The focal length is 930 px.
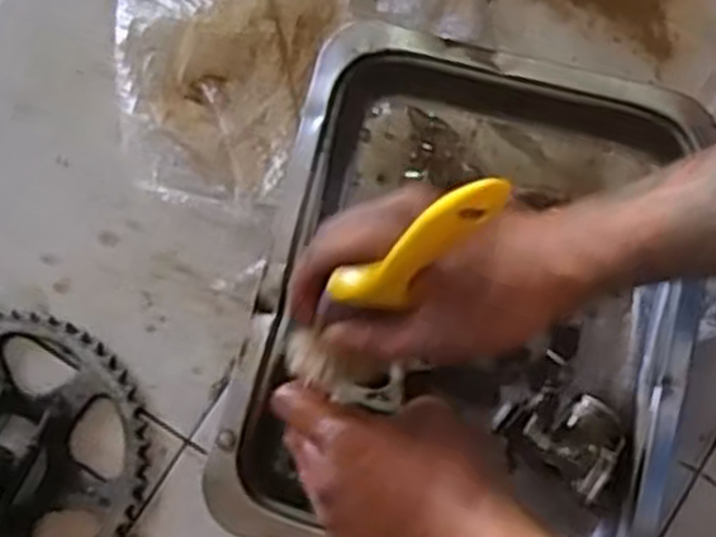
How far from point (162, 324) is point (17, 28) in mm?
246

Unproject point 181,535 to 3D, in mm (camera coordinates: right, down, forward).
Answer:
(-111, 173, 648)

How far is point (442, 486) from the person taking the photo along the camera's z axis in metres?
0.48

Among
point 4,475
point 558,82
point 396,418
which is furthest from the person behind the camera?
point 4,475

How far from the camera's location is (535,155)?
63.7cm

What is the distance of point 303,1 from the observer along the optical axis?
671mm

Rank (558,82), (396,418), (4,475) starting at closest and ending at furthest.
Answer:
(396,418)
(558,82)
(4,475)

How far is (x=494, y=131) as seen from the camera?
25.21 inches

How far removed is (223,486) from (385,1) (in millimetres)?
346

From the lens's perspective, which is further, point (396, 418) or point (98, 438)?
point (98, 438)

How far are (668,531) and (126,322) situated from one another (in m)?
0.39

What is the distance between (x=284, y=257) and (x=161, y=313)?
11.4cm

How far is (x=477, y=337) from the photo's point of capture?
42.3 cm

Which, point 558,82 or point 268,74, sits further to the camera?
point 268,74

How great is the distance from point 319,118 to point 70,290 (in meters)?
0.21

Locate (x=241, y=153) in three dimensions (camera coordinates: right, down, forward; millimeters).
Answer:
(-77, -80, 662)

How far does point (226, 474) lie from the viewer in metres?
0.59

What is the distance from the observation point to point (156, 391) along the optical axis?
66.7cm

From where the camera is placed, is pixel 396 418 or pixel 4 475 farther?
pixel 4 475

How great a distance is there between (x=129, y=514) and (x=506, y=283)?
352 mm

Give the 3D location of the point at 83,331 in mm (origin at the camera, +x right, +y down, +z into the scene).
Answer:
(-182, 41, 679)

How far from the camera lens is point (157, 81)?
0.68 meters

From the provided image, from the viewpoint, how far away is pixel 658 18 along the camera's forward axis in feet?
2.11
